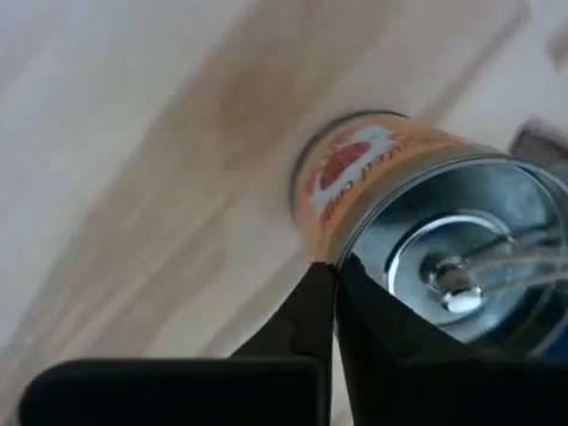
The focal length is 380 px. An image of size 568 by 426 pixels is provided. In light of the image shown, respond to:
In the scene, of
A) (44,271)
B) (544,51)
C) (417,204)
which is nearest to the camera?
(417,204)

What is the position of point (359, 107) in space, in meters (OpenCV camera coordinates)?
(0.033, -0.046, 0.166)

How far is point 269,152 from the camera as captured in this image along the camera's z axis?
16.1 centimetres

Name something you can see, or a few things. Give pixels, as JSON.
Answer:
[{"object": "silvery jar-like holder", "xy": [438, 256]}]

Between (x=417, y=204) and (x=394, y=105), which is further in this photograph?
(x=394, y=105)

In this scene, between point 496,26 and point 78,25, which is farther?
point 496,26

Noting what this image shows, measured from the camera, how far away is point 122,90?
0.138 metres

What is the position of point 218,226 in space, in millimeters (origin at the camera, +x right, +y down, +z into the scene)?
(-28, 6, 167)

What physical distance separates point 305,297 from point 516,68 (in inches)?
6.93

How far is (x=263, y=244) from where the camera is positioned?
6.95 inches

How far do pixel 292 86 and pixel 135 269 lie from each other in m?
0.099

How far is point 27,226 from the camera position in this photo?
0.474 feet

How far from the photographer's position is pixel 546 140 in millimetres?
205

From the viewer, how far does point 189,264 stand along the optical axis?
6.67 inches

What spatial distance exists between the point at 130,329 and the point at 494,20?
0.709 ft

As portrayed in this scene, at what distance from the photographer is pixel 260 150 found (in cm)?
16.0

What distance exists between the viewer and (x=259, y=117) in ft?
0.508

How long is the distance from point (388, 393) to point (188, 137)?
0.392ft
